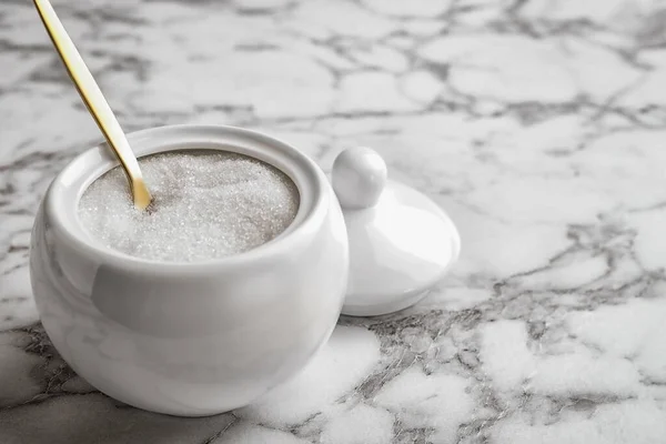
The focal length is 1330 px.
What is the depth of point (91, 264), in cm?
37.0
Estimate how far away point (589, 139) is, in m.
0.591
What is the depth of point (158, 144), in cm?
42.2
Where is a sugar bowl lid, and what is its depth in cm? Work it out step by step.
Pixel: (389, 236)
Edge pixels: (362, 148), (409, 305)
Span in pixels = √((409 − 362)² + (305 − 148)²) = 164 px
True span ≈ 5.7 cm
Depth = focal length × true span ÷ span in pixels = 1330 × 5.7 ÷ 164 = 46.2 cm
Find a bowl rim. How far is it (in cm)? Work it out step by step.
Pixel: (189, 140)
Edge pixels: (44, 200), (329, 187)
Span in pixels = √((329 − 44)² + (200 − 187)²) = 285 px
True span ≈ 8.7 cm
Depth = focal length × true span ÷ span in pixels = 1330 × 8.7 ÷ 285 = 40.6 cm
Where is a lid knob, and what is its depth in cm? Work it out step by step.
Pixel: (359, 178)
Edge pixels: (354, 208), (363, 147)
Span in pixels = √((363 − 354)² + (208 − 147)²) = 62 px
True span ≈ 2.1 cm
Depth = focal length × true span ÷ span in pixels = 1330 × 2.1 ÷ 62 = 45.0 cm
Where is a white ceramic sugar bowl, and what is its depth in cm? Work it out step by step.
Pixel: (190, 302)
Edge pixels: (37, 304), (345, 275)
Span in pixels = √((345 − 37)² + (304 − 275)²) = 309 px
True span ≈ 8.8 cm
Depth = focal length × true span ÷ span in pixels = 1330 × 8.8 ÷ 309 = 37.9 cm
